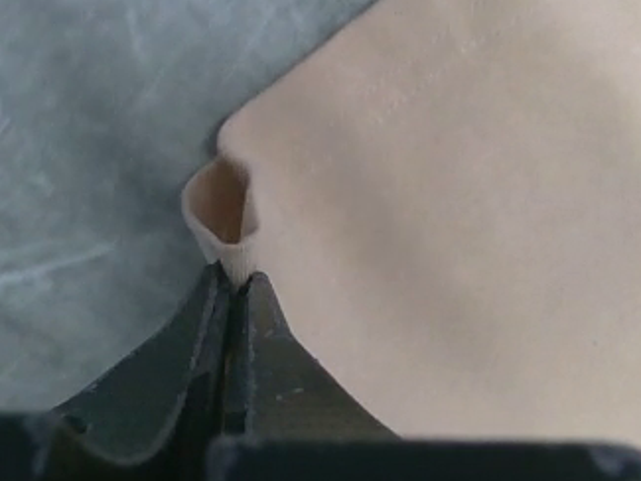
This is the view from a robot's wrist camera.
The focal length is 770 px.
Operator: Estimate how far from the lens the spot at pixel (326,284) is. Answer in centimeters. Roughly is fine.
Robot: roughly 19 cm
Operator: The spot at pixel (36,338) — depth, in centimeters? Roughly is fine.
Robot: roughly 17 cm
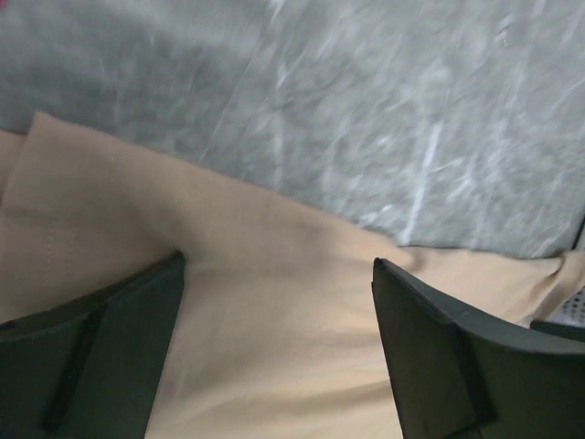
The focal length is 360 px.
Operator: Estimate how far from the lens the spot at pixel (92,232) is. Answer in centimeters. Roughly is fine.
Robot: roughly 13 cm
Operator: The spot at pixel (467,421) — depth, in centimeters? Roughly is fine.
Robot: roughly 7 cm
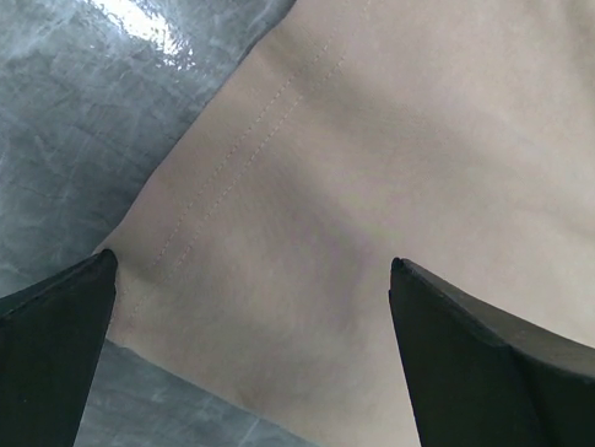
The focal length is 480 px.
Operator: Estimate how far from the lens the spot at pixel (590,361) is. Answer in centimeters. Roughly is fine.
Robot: roughly 7 cm
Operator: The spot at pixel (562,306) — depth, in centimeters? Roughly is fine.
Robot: roughly 23 cm
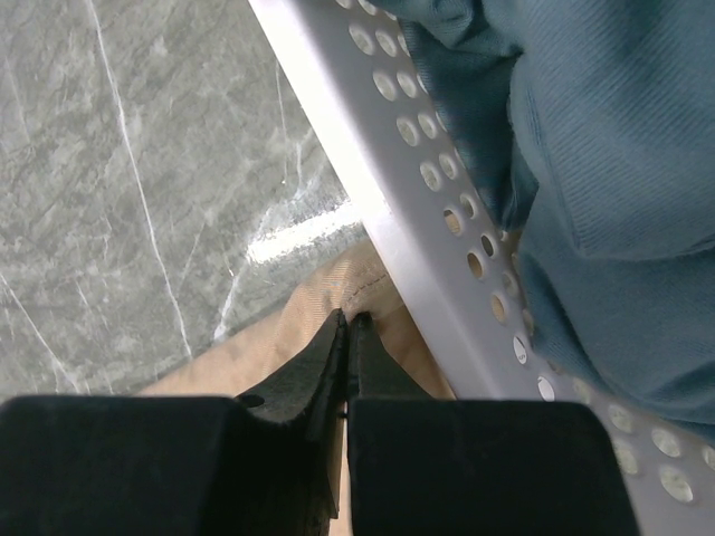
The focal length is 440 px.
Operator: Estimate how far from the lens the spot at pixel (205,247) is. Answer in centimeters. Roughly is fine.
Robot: roughly 22 cm
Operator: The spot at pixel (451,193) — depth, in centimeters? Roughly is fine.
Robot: roughly 11 cm
